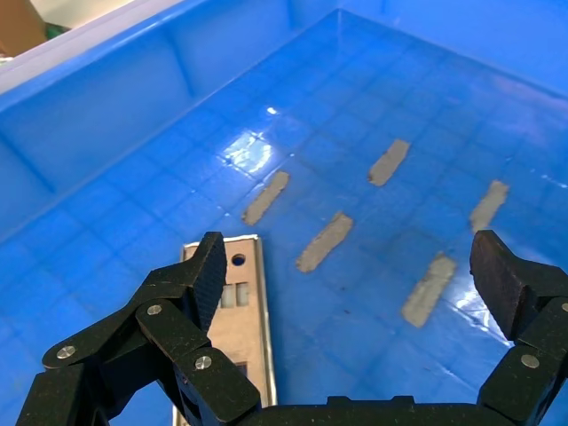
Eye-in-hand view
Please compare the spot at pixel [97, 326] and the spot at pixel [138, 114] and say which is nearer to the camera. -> spot at pixel [97, 326]
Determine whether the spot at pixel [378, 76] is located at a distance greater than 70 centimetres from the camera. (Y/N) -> N.
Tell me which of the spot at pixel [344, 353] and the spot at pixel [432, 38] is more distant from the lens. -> spot at pixel [432, 38]
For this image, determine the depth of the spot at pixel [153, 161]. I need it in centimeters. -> 30.5
